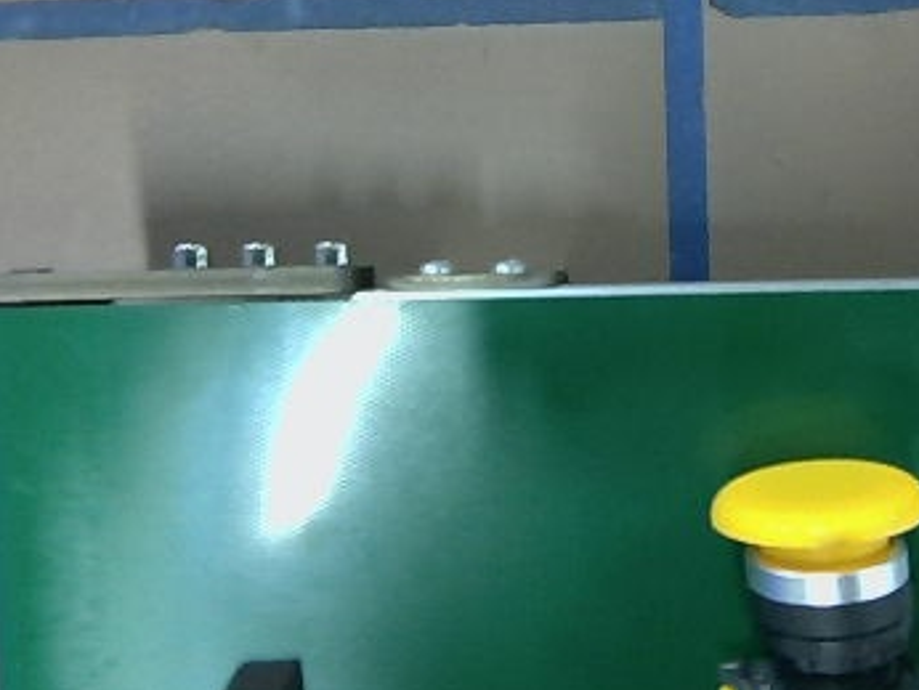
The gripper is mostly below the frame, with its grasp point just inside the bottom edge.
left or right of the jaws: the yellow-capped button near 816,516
right

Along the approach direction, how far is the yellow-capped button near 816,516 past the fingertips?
2.9 in

